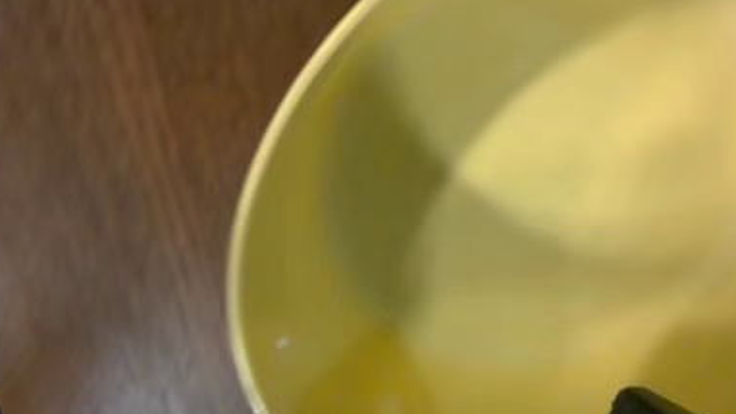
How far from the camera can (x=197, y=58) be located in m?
0.117

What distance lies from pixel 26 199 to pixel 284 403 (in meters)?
0.072

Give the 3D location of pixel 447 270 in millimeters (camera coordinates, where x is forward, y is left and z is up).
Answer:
(142, -17, -14)

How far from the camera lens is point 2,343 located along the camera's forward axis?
5.59 inches

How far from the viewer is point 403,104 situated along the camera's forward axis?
12.3 cm

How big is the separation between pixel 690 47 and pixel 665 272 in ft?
0.169

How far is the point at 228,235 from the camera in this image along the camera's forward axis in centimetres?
13.5

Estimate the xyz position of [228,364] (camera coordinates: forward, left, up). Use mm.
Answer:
(150, 34, -38)

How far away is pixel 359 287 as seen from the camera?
138mm

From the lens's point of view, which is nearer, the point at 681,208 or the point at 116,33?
the point at 116,33

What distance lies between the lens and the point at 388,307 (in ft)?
0.469

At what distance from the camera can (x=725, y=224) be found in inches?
5.63

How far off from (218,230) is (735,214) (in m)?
0.112

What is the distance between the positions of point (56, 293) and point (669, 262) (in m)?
0.139

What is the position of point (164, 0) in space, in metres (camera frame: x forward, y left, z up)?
(0.112, 0.038, 0.038)

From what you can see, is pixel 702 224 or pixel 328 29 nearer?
pixel 328 29

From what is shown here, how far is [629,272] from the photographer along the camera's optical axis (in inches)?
5.79

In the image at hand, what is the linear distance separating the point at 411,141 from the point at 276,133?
54 millimetres

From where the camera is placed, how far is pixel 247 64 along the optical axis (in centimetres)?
11.9

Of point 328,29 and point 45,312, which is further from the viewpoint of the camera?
point 45,312
